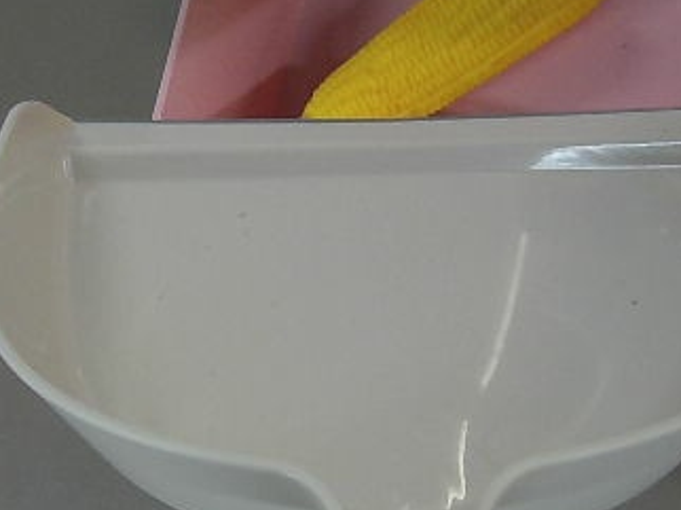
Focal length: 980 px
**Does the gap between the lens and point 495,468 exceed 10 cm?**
Yep

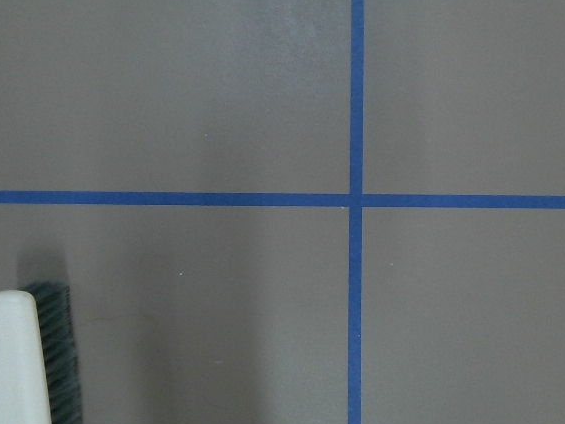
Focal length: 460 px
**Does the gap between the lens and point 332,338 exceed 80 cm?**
Nope

